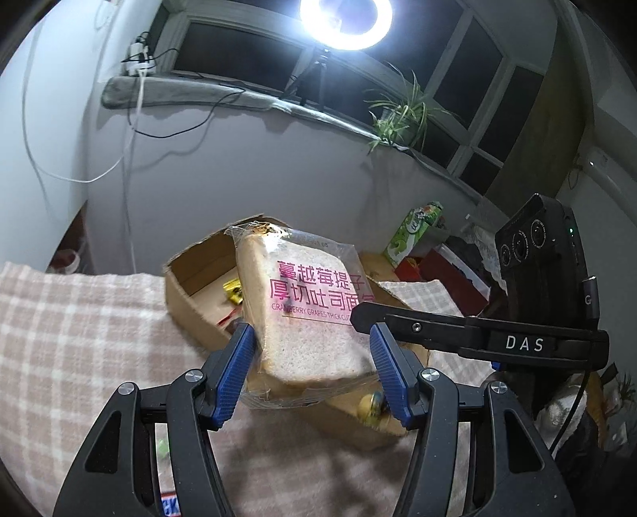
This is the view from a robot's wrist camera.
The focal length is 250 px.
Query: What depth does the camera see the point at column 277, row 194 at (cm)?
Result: Approximately 68 centimetres.
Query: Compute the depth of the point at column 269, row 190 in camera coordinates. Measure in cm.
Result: Its depth is about 66 centimetres.
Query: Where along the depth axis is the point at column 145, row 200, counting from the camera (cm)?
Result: The point at column 145, row 200 sits about 53 centimetres away.
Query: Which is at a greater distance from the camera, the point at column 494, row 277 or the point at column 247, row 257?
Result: The more distant is the point at column 494, row 277.
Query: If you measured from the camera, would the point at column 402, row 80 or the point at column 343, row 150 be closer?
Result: The point at column 343, row 150.
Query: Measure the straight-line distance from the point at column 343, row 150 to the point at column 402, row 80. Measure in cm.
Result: That's roughly 113 centimetres.
